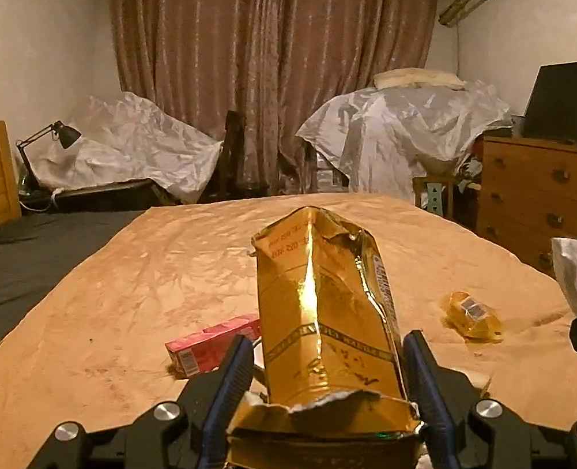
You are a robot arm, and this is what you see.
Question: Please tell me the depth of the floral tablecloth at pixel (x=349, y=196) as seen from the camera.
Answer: I can't answer that: there isn't a floral tablecloth in the photo.

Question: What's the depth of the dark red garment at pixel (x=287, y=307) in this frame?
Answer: No dark red garment in view, so I can't say.

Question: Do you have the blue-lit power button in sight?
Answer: No.

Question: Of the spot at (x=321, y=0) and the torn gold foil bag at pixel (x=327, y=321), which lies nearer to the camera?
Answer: The torn gold foil bag at pixel (x=327, y=321).

